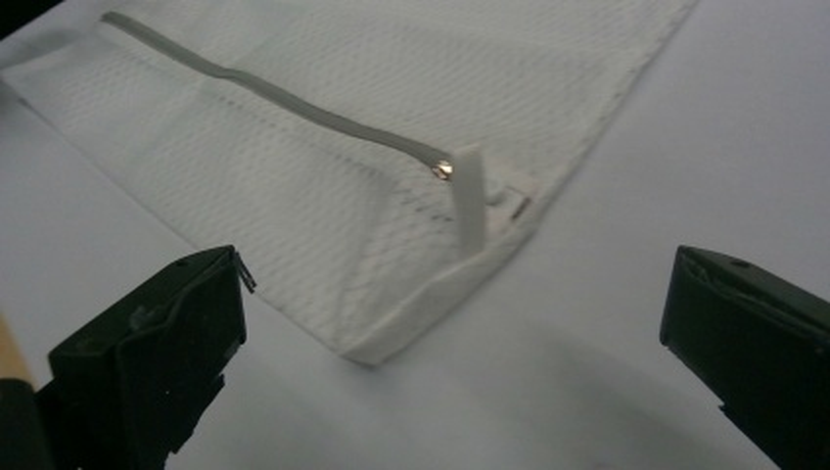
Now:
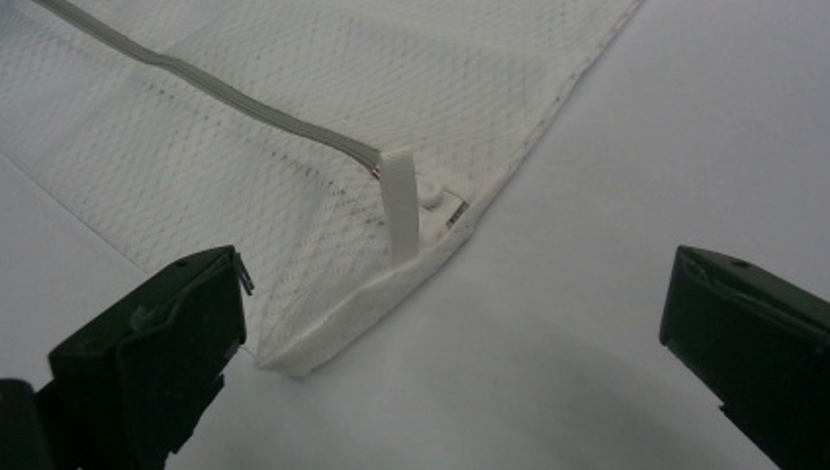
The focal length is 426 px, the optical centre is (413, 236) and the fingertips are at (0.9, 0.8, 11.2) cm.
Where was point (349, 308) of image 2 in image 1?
[419, 300]
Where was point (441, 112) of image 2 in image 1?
[499, 112]
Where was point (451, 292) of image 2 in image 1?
[516, 286]
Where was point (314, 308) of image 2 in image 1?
[387, 299]
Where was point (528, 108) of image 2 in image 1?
[587, 105]
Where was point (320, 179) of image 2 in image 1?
[384, 179]
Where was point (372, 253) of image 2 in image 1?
[441, 247]
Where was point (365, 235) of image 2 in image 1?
[432, 231]
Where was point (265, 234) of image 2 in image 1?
[334, 231]
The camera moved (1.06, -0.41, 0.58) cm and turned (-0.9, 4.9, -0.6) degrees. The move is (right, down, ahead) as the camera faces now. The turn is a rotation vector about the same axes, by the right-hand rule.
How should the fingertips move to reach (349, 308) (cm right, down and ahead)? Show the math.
Match in image 1: (419, 300)
Lens distortion: small
Without the rotation = (419, 300) rotated by (0.9, -4.9, 0.6) degrees = (382, 293)
Parallax in x = 382 - 349 = 33 px
Pixels from centre = 382 - 413 = -31 px
Depth = (focal length × move right - pixels from centre × move ahead) / parallax = (426 × 1.06 - (-31) × 0.58) / 33 = (451.56 - (-17.98)) / 33 = 469.54 / 33 = 14.2 cm
Right of the camera = (x - centre x) × depth / focal length = (349 - 413) × 14.2 / 426 = -2.1 cm
Down from the camera = (y - centre y) × depth / focal length = (308 - 236) × 14.2 / 426 = 2.4 cm
Offset = (right, down, depth) - fingertips = (-2.1, 2.4, 14.2) - (0.9, 0.8, 11.2) = (-3.0, 1.6, 3.0) cm
Between the fingers? no
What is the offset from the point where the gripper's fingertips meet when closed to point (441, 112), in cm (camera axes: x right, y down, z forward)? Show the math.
Match in image 1: (499, 112)
Lens distortion: small
Without the rotation = (499, 112) rotated by (0.9, -4.9, 0.6) degrees = (463, 107)
Parallax in x = 463 - 441 = 22 px
Pixels from centre = 463 - 413 = 50 px
Depth = (focal length × move right - pixels from centre × move ahead) / parallax = (426 × 1.06 - 50 × 0.58) / 22 = (451.56 - 29) / 22 = 422.56 / 22 = 19.2 cm
Right of the camera = (x - centre x) × depth / focal length = (441 - 413) × 19.2 / 426 = 1.3 cm
Down from the camera = (y - centre y) × depth / focal length = (112 - 236) × 19.2 / 426 = -5.6 cm
Offset = (right, down, depth) - fingertips = (1.3, -5.6, 19.2) - (0.9, 0.8, 11.2) = (0.4, -6.4, 8.0) cm
Between the fingers? no
